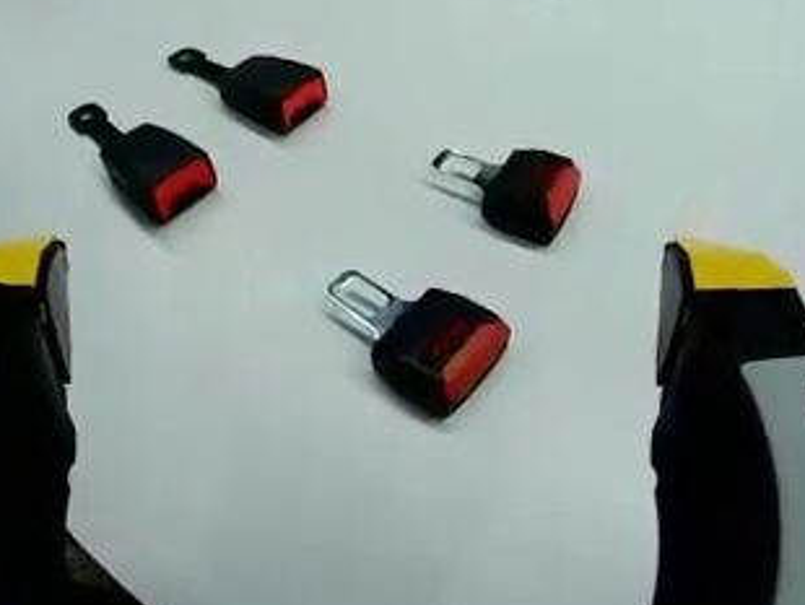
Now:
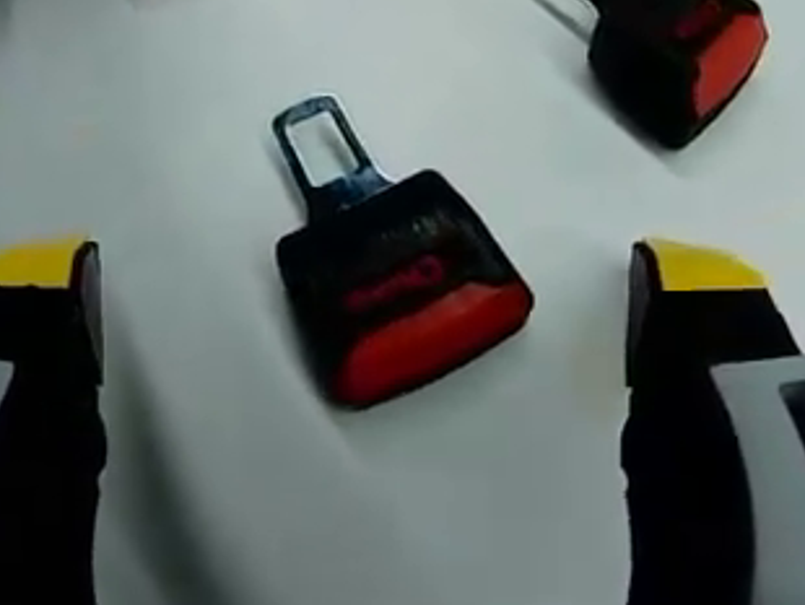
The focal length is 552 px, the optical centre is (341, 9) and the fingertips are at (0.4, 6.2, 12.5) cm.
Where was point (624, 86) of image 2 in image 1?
[508, 221]
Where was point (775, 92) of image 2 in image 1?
[602, 200]
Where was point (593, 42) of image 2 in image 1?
[482, 204]
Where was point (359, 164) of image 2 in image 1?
[389, 299]
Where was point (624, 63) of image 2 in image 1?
[505, 210]
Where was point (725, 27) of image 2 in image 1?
[557, 175]
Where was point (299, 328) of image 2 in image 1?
[396, 390]
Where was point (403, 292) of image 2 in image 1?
[454, 339]
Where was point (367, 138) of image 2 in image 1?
[384, 285]
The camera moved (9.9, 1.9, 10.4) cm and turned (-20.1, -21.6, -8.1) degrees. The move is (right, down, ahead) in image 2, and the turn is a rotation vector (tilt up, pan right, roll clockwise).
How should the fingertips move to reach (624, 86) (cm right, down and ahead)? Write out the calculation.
Same point in image 1: (508, 221)
Lens distortion: too large to triangulate
Depth by eye ≈ 15.7 cm
Right of the camera ≈ 9.0 cm
Down from the camera ≈ 2.5 cm
From the fingertips = (right, down, depth) - fingertips = (9.0, 2.5, 15.7) - (0.4, 6.2, 12.5) = (8.6, -3.7, 3.2) cm
Between the fingers? no
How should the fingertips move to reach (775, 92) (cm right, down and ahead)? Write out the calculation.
Same point in image 1: (602, 200)
Lens distortion: too large to triangulate
Depth by eye ≈ 14.9 cm
Right of the camera ≈ 15.3 cm
Down from the camera ≈ 2.9 cm
From the fingertips = (right, down, depth) - fingertips = (15.3, 2.9, 14.9) - (0.4, 6.2, 12.5) = (14.9, -3.3, 2.4) cm
Between the fingers? no
